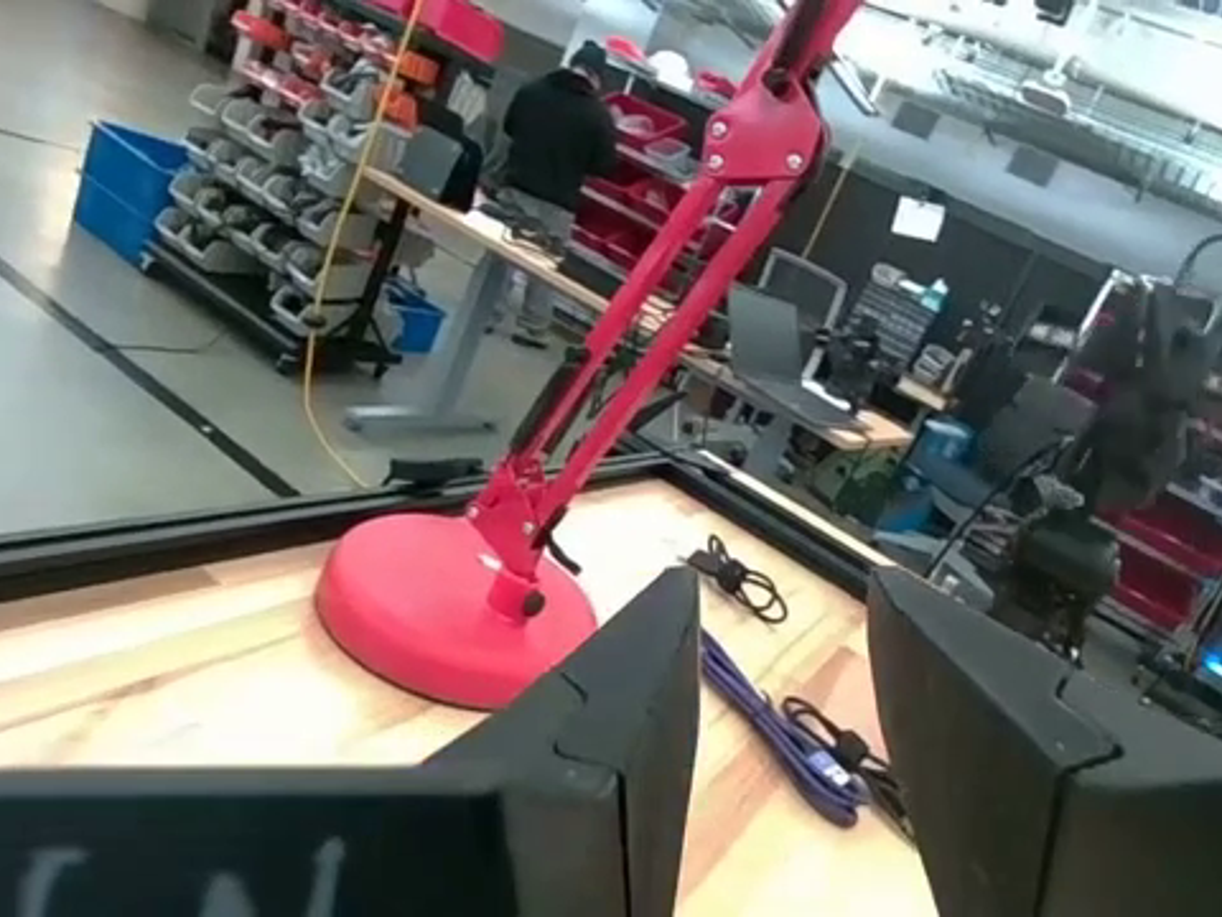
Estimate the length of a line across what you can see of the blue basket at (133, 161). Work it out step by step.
Physical span ≈ 44.5 cm
Edges: (102, 237), (143, 133)
Span in the image = √((143 - 102)² + (237 - 133)²) = 112 px
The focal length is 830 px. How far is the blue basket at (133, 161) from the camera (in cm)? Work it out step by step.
Distance = focal length × physical span / span in the image = 830 × 44.5 / 112 = 329.8 cm
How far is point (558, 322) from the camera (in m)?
4.554
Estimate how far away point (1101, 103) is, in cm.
462.0
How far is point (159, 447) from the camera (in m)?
2.097
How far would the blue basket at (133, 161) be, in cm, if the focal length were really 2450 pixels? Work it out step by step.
Distance = focal length × physical span / span in the image = 2450 × 44.5 / 112 = 973.4 cm
